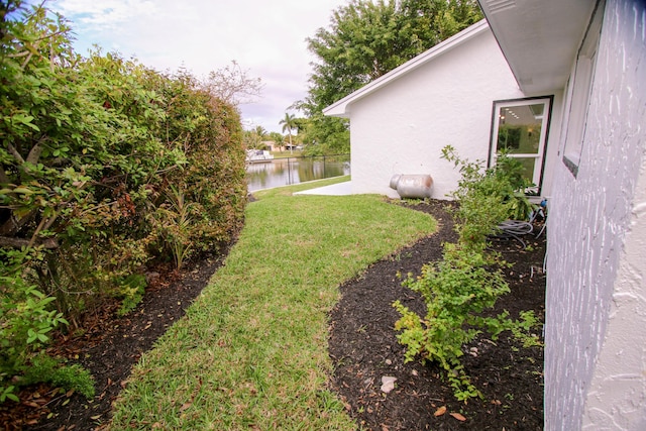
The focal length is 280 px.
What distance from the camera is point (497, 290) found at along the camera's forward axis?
1.75 m

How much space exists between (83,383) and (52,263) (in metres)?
1.01

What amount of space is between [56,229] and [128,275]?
3.54ft

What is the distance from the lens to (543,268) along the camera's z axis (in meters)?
3.46

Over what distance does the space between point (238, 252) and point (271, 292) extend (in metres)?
1.35

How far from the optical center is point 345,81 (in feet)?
55.1

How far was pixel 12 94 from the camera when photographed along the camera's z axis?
5.08 ft

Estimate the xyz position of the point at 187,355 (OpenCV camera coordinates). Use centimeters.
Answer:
(-114, 118, 236)

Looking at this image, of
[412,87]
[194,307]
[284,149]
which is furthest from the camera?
[284,149]

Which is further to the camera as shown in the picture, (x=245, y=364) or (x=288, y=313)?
(x=288, y=313)

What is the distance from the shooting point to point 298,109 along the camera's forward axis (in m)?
17.9

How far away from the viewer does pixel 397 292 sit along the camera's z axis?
3117 mm

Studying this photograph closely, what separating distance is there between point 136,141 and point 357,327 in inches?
106

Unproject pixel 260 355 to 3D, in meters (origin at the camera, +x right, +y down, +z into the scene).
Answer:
(-0.52, 1.16, 2.32)

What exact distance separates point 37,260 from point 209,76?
4257 mm

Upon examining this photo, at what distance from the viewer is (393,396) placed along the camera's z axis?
189cm

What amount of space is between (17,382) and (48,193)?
49.7 inches

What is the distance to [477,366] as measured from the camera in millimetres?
2047

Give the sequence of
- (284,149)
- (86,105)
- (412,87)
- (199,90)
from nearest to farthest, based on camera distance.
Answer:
(86,105) < (199,90) < (412,87) < (284,149)

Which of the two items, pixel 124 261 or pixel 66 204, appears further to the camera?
pixel 124 261

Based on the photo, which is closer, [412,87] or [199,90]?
[199,90]

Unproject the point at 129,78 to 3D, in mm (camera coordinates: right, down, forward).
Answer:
(-1759, -1249, 2549)

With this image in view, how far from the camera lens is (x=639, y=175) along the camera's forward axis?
0.66 metres
